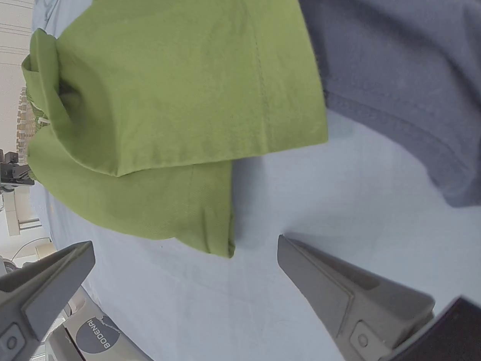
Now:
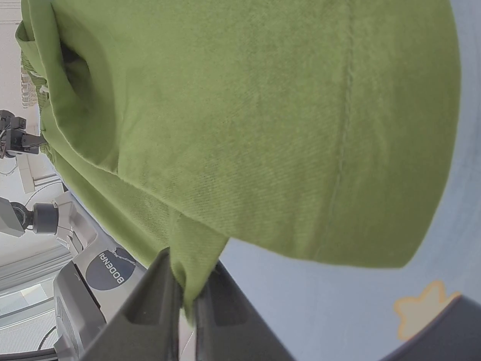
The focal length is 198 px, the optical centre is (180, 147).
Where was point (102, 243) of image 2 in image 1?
[90, 309]
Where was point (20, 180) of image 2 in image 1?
[5, 222]
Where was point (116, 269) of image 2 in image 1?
[103, 336]
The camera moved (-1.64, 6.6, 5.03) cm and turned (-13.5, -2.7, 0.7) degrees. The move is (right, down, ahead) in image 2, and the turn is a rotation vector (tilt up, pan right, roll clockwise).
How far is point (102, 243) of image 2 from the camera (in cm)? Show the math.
In image 1: (90, 309)
Lens distortion: too large to triangulate
Depth by eye ≈ 30.2 cm
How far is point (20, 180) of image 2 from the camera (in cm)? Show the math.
In image 1: (5, 222)
Lens distortion: too large to triangulate
Depth by eye ≈ 262.2 cm
